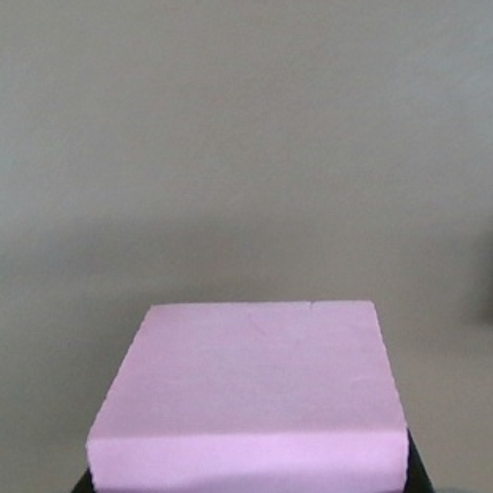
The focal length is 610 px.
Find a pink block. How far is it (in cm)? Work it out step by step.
Pixel: (247, 441)
Edge pixels: (89, 452), (406, 452)
Size in the image = 406 - 89 = 317 px
Physical size ~ 6.1 cm
Depth = focal length * physical size / size in the image = 610 * 6.1 / 317 = 11.7 cm
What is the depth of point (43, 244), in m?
0.351
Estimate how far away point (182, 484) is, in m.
0.117
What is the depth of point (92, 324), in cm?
35.6
